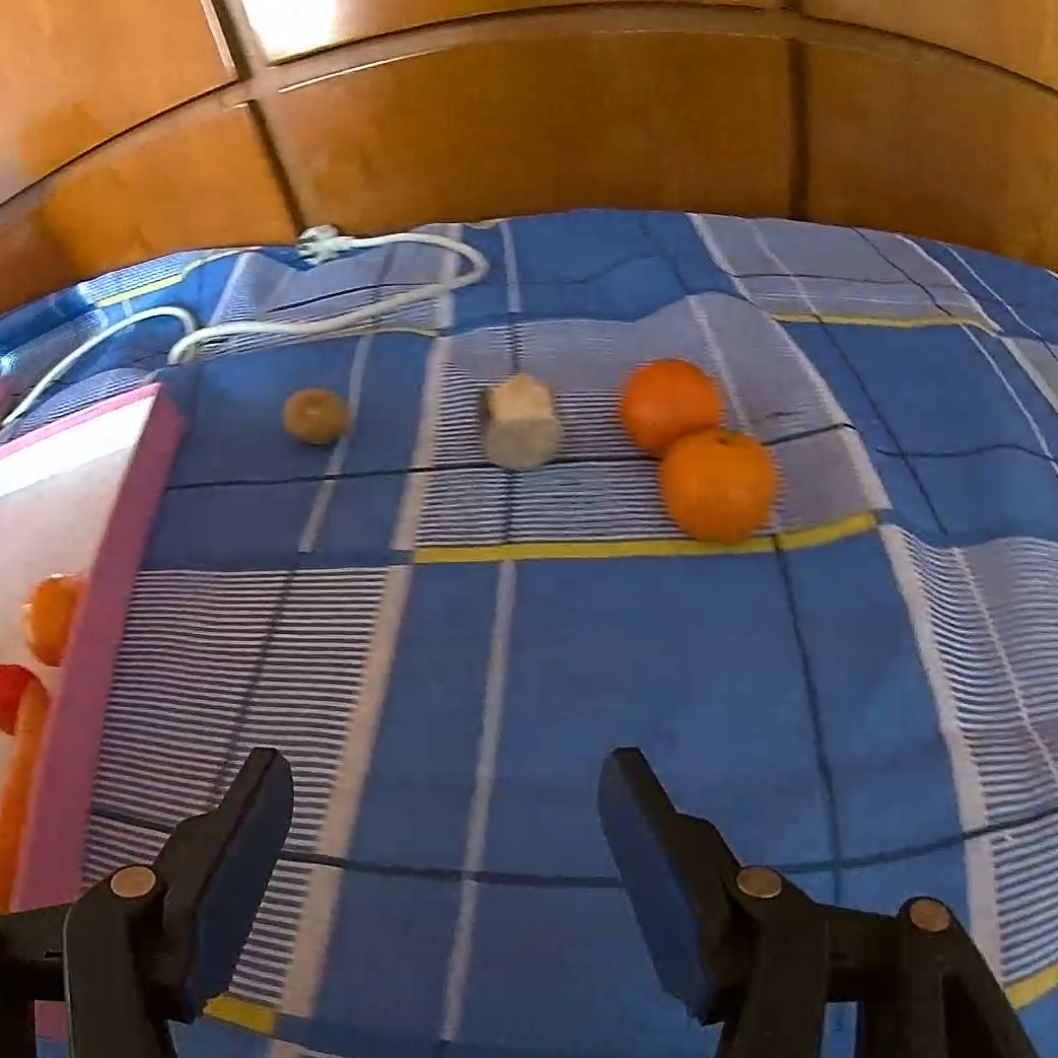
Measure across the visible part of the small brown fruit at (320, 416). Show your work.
Physical size ≈ 2.9 cm
Opposite edges: (283, 413), (349, 420)
Size in pixels = √((349 - 283)² + (420 - 413)²) = 66 px
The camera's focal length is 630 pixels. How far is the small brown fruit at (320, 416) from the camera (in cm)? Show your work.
Depth = focal length · physical size / size in pixels = 630 · 2.9 / 66 = 27.7 cm
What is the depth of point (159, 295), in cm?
44.0
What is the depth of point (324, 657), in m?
0.198
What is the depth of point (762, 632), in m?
0.169
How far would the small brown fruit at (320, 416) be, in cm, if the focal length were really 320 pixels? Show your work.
Depth = focal length · physical size / size in pixels = 320 · 2.9 / 66 = 14.1 cm
